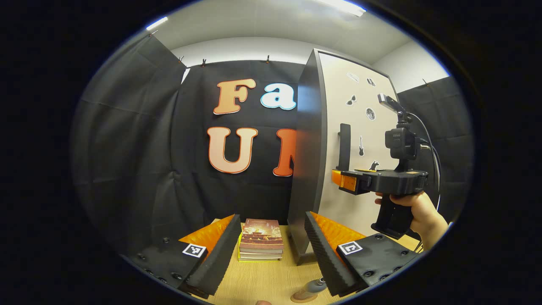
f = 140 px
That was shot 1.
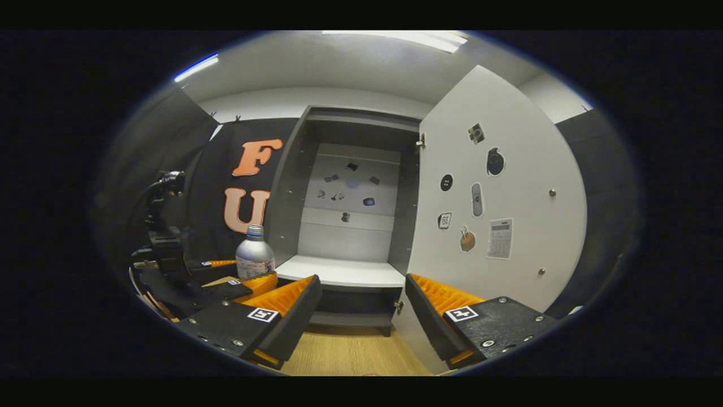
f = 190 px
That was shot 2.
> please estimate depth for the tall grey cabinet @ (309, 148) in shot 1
around 17.2 inches
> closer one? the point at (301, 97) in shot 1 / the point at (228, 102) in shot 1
the point at (301, 97) in shot 1
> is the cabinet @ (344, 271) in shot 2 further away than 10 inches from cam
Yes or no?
yes
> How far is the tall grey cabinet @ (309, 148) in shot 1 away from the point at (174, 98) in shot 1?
around 38.7 inches
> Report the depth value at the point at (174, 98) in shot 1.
around 28.7 inches
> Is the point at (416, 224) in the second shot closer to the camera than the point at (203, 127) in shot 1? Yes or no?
yes
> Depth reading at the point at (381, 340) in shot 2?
around 19.8 inches
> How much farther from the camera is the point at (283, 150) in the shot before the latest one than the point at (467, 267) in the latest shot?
20.3 inches
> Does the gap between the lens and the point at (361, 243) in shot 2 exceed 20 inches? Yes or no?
yes
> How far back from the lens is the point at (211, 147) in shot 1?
around 30.0 inches
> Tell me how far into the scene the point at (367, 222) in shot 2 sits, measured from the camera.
around 29.8 inches
